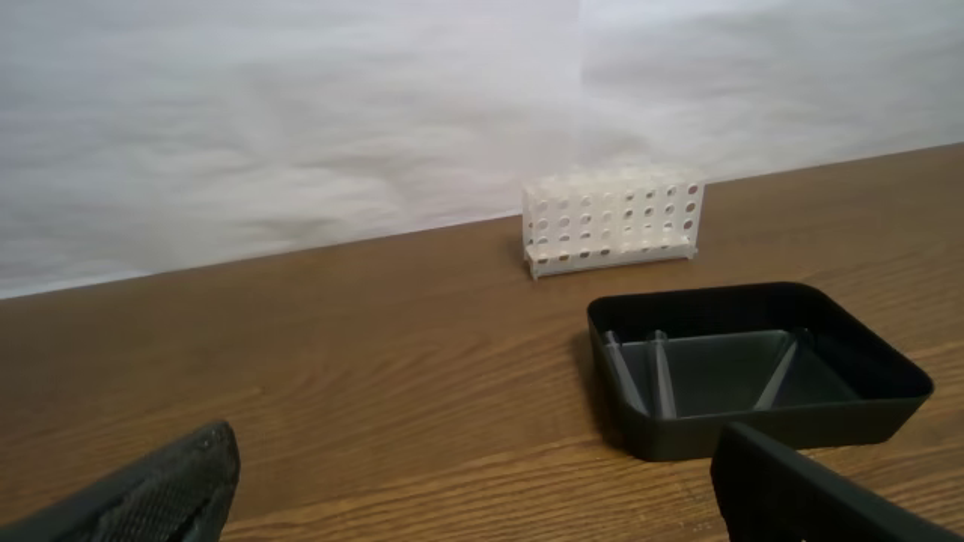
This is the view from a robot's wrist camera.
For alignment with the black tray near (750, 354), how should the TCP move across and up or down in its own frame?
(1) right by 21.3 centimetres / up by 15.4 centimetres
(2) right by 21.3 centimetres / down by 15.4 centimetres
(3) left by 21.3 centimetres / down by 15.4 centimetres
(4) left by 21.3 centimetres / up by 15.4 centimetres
(2) right by 21.3 centimetres / down by 15.4 centimetres
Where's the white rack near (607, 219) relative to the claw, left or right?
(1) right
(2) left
(1) right
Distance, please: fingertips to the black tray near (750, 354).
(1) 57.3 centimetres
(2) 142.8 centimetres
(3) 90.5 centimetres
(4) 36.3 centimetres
(4) 36.3 centimetres
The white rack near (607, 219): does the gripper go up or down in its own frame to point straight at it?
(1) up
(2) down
(2) down
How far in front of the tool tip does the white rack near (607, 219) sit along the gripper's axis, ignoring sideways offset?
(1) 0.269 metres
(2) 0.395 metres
(2) 0.395 metres
